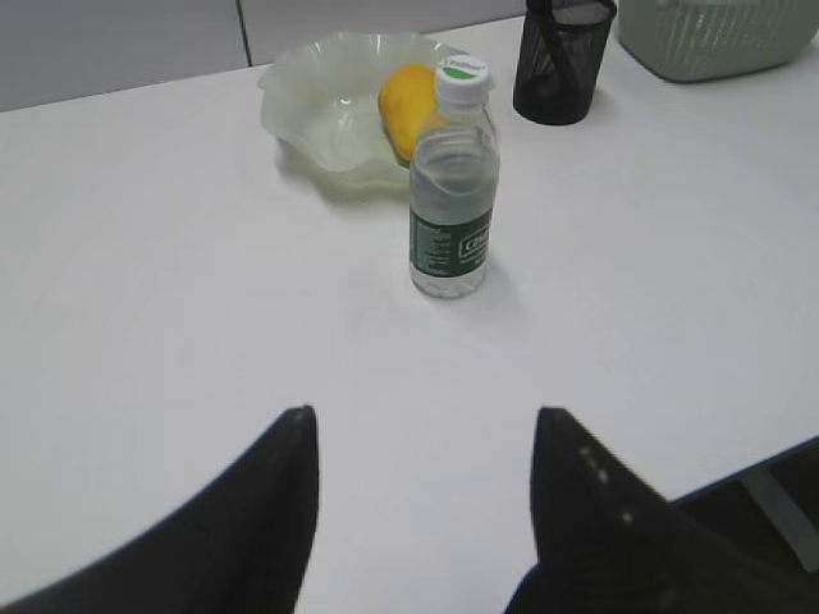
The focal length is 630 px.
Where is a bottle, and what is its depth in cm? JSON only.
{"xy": [456, 160], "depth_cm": 37.8}
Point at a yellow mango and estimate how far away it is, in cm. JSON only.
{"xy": [407, 92], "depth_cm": 55.5}
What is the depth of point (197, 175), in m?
0.555
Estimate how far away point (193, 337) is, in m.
0.436
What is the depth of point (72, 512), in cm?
35.4
